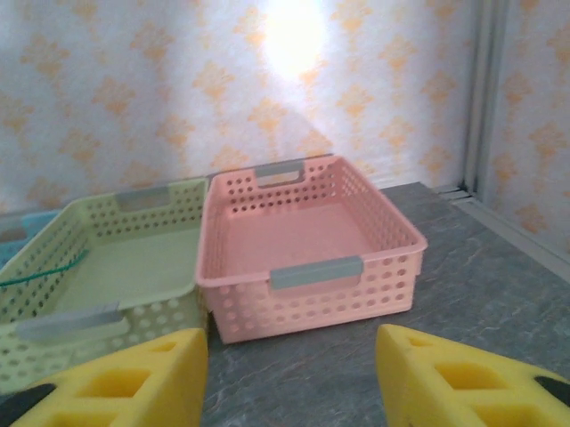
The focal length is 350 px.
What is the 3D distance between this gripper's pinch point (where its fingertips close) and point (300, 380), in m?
0.23

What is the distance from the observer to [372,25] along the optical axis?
51.2 centimetres

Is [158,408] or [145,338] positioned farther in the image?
[145,338]

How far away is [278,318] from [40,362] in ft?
0.70

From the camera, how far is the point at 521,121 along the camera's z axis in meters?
0.51

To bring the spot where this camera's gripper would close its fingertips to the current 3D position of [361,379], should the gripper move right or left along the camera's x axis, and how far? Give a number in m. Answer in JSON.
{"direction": "right", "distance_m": 0.060}

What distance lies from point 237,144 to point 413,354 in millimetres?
511

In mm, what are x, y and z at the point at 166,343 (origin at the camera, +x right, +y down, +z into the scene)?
(-29, 31, 81)

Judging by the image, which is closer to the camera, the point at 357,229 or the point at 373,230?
the point at 373,230

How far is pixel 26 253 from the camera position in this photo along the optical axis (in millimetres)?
394

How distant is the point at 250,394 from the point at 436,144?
0.51 m

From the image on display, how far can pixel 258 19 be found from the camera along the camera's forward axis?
48.5 cm

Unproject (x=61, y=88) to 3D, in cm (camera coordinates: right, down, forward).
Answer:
(-31.7, -17.0, 48.0)

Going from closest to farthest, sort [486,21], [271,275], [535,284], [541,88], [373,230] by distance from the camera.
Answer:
[271,275] → [535,284] → [373,230] → [541,88] → [486,21]

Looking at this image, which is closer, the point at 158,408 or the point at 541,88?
the point at 158,408

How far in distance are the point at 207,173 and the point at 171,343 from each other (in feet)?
1.65

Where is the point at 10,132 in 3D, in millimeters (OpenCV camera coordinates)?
(-397, -112, 492)

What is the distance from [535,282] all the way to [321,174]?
12.52 inches

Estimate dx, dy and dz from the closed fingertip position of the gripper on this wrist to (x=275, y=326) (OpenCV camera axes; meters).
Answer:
(-0.013, 0.074, 0.236)

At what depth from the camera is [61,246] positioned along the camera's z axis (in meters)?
0.46

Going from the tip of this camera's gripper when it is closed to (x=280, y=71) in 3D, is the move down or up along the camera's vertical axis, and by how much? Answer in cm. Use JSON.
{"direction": "up", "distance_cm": 24.3}

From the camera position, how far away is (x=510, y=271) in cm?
38.4

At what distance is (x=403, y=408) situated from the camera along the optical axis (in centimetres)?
7.4

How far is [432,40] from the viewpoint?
535mm

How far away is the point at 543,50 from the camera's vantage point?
454 mm

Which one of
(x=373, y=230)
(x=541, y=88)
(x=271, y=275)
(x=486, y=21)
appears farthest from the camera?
(x=486, y=21)

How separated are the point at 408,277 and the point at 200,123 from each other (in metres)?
0.38
